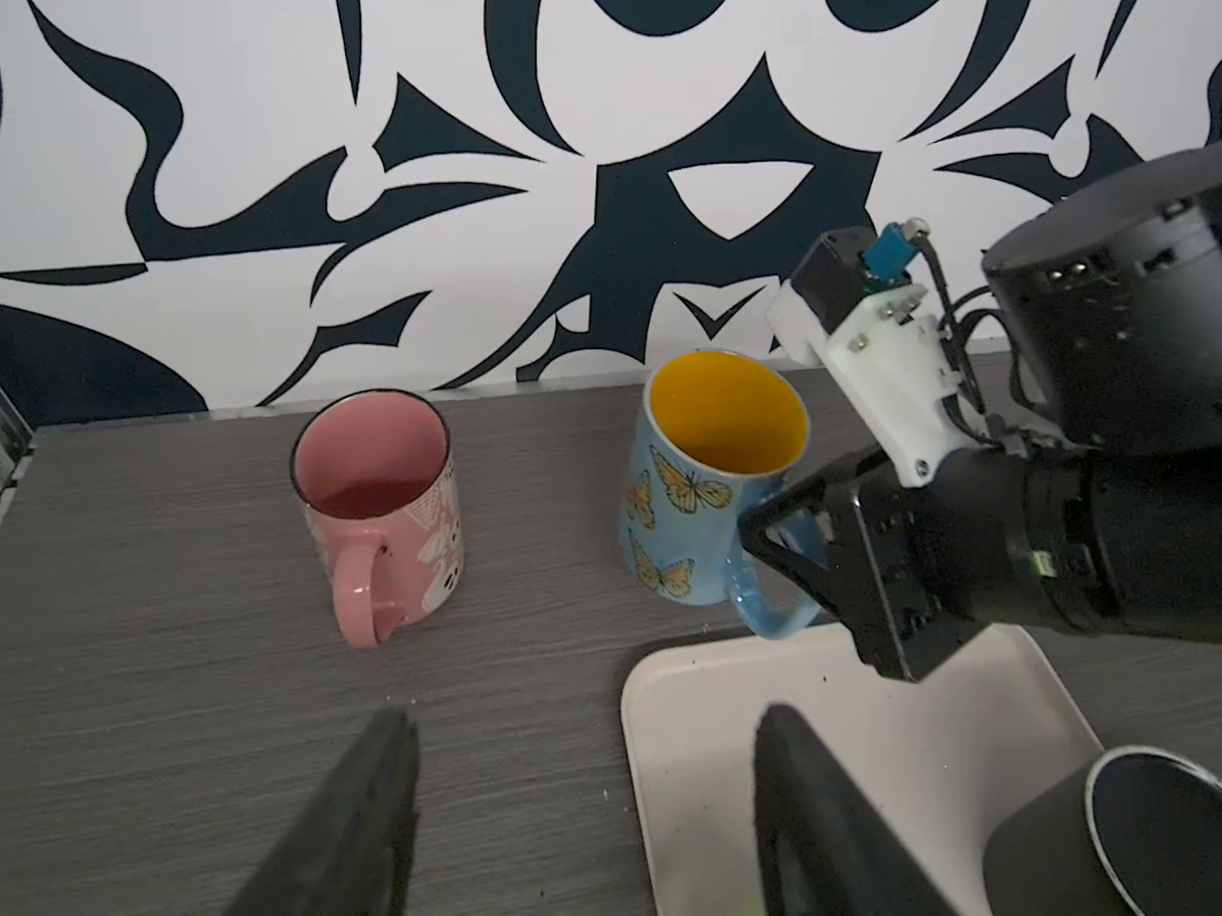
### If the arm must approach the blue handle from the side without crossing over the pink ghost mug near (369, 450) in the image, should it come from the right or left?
right

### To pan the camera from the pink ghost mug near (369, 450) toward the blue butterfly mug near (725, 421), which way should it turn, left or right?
right

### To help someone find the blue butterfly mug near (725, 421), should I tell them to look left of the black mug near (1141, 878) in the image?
yes

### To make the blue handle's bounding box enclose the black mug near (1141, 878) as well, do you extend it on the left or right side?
right

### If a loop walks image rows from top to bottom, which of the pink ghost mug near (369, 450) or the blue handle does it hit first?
the pink ghost mug

